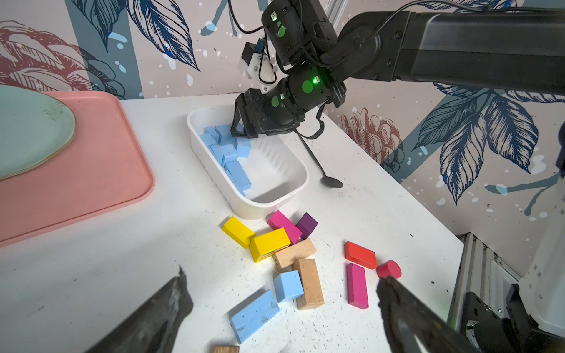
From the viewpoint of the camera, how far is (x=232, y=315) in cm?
25.8

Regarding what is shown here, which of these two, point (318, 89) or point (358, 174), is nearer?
point (318, 89)

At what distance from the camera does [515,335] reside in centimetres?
30.1

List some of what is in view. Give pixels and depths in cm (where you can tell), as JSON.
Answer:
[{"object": "blue cube", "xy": [288, 285], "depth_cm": 27.7}, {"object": "plain wooden block", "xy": [308, 282], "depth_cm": 29.0}, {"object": "white tray", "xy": [274, 201]}]

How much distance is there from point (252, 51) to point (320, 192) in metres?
0.30

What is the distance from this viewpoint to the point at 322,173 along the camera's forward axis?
0.51m

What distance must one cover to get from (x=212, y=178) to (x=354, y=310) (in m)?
0.33

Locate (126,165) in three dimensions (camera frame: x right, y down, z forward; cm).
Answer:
(-25.9, -1.1, 33.2)

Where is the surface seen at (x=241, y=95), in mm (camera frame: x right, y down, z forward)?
(-64, -115, 317)

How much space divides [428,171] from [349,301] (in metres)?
0.49

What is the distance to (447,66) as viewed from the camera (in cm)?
18.8

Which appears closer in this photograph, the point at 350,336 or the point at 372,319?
the point at 350,336

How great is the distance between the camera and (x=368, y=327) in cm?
31.0

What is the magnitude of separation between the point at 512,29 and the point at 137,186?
0.47 m

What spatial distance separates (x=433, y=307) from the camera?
37.7 cm

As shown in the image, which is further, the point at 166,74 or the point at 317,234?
the point at 166,74

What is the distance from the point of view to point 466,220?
0.58 m

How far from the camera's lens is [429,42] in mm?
185
